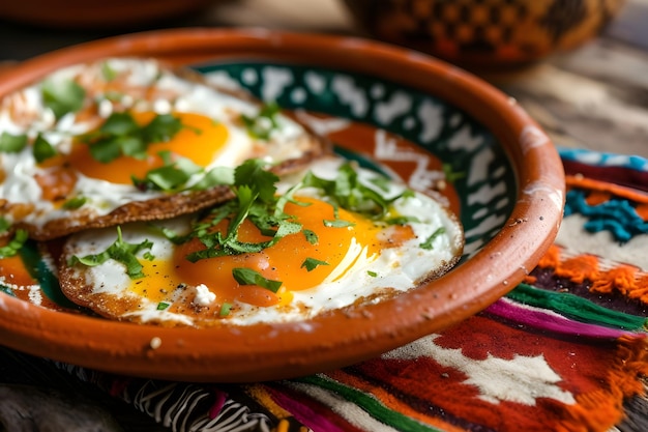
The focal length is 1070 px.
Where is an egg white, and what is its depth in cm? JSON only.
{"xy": [307, 301], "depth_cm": 32.1}
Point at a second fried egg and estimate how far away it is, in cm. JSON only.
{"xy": [272, 267], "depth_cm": 32.9}
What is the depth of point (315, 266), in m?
0.327
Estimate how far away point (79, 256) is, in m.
0.353
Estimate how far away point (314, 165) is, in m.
0.392
